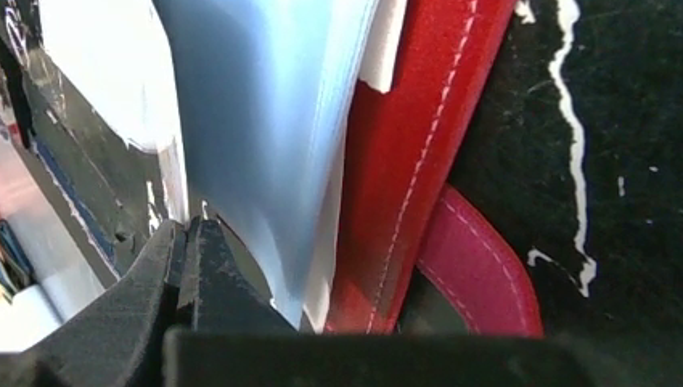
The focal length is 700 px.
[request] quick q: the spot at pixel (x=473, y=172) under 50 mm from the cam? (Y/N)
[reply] N
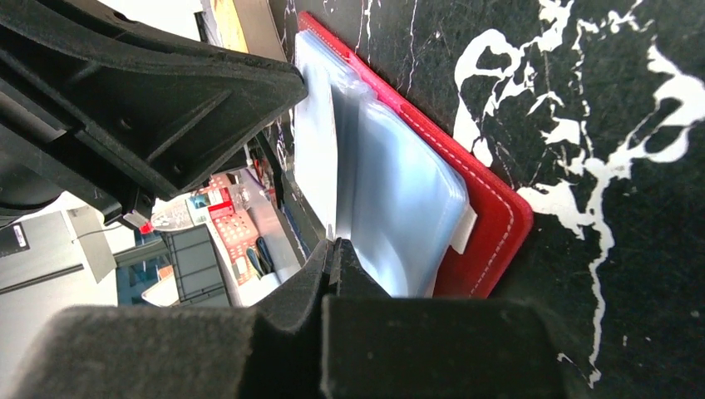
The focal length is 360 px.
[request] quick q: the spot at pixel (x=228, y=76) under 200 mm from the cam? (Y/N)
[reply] Y
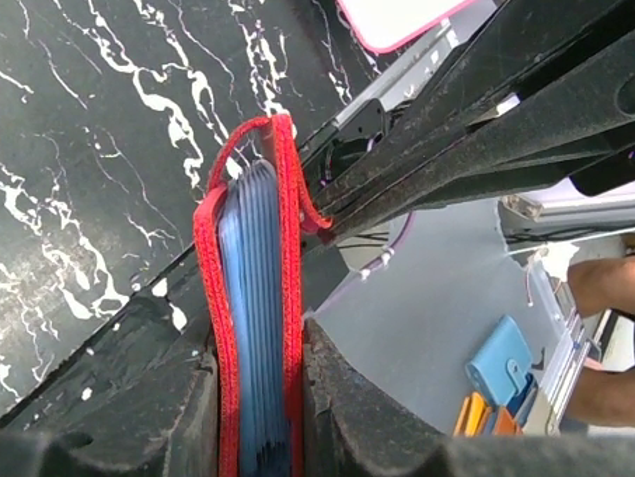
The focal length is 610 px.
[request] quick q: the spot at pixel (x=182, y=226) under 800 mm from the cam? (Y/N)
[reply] Y
